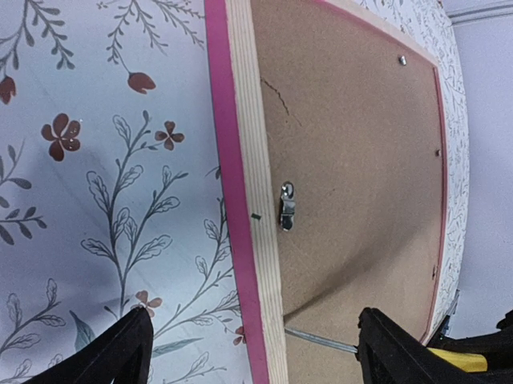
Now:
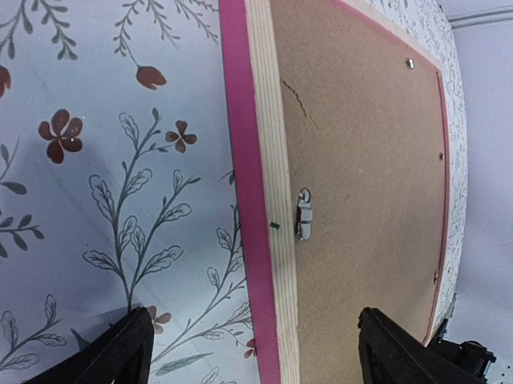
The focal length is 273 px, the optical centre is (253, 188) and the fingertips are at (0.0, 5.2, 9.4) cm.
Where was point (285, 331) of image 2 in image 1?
[270, 318]
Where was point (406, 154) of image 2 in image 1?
[398, 149]
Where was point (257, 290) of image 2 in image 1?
[243, 278]
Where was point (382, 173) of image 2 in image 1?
[371, 168]
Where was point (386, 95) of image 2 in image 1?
[375, 92]
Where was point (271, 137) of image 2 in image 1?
[251, 134]
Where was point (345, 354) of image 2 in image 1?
[337, 345]
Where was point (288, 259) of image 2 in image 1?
[270, 249]
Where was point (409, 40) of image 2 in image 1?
[403, 37]
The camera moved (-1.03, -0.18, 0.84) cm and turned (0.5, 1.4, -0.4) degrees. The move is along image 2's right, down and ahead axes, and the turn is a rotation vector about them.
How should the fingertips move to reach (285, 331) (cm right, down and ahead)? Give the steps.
Match in image 1: (270, 318)
Lens distortion: large, but it mostly cancels out here
With the camera's turn undone = (270, 318) rotated by (-0.5, -1.4, 0.4) degrees = (262, 321)
Parallax in x = 262 - 285 = -23 px
Pixels from centre = 262 - 253 = 9 px
Depth = (focal length * move right - pixels from centre * move ahead) / parallax = (273 * (-1.03) - 9 * 0.84) / (-23) = (-281.19 - 7.56) / (-23) = -288.75 / (-23) = 12.6 cm
Right of the camera ~ 1.6 cm
Down from the camera ~ 7.3 cm
From the fingertips = (right, down, depth) - fingertips = (1.6, 7.3, 12.6) - (0.0, 5.2, 9.4) = (1.6, 2.1, 3.2) cm
Would closing now pinch that exact spot? no
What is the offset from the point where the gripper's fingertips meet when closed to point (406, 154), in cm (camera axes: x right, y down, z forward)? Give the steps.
Match in image 1: (398, 149)
Lens distortion: too large to triangulate
Depth by eye ~ 20.5 cm
Right of the camera ~ 12.9 cm
Down from the camera ~ -2.9 cm
From the fingertips = (right, down, depth) - fingertips = (12.9, -2.9, 20.5) - (0.0, 5.2, 9.4) = (12.9, -8.1, 11.1) cm
Would closing now pinch that exact spot? no
